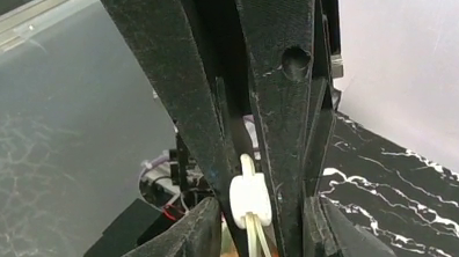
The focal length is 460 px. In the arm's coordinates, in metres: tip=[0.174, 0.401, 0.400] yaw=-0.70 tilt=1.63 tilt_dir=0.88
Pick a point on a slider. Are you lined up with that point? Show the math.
Slider: pixel (249, 199)
Going straight down, the gripper lands at: (263, 203)
Gap right in the image ≈ -0.005 m
Gap up in the image ≈ -0.004 m
Image right, in the arm's axes = (cos(yaw), sin(yaw)) = (cos(-0.70), sin(-0.70)) = (0.765, -0.644)
Image up, in the arm's axes = (-sin(yaw), cos(yaw)) = (0.644, 0.765)
Move = gap right × image right + gap up × image up = -0.005 × (0.765, -0.644) + (-0.004) × (0.644, 0.765) = (-0.006, 0.000) m
Goal = tip + move = (0.174, 0.401) + (-0.006, 0.000) = (0.168, 0.401) m
Length of the move = √((-0.006)² + 0.000²) = 0.006 m
Lined up (within 0.02 m)? 0.006 < 0.02, so yes
